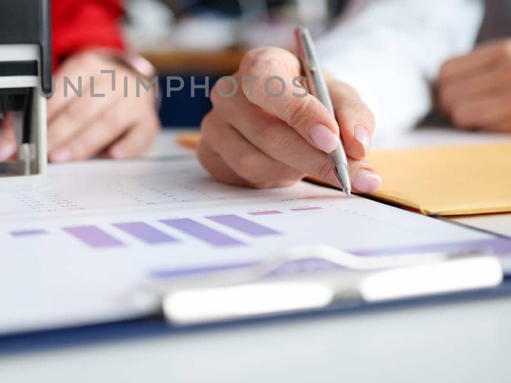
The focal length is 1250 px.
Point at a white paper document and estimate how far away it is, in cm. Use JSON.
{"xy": [140, 241], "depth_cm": 41.0}
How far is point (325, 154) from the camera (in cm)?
48.5
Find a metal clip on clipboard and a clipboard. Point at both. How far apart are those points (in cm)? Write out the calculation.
Metal clip on clipboard: at (323, 285), depth ≈ 35.9 cm
Clipboard: at (148, 326), depth ≈ 34.5 cm
Gap in the image plane ≈ 5.1 cm
Depth gap = 35.9 − 34.5 = 1.4 cm
Total distance = √(gap in the image plane² + depth gap²) = √(5.1² + 1.4²) = 5.3 cm
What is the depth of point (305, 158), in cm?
48.8
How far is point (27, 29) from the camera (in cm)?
50.0
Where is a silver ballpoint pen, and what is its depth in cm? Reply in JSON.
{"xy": [322, 98], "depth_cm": 50.4}
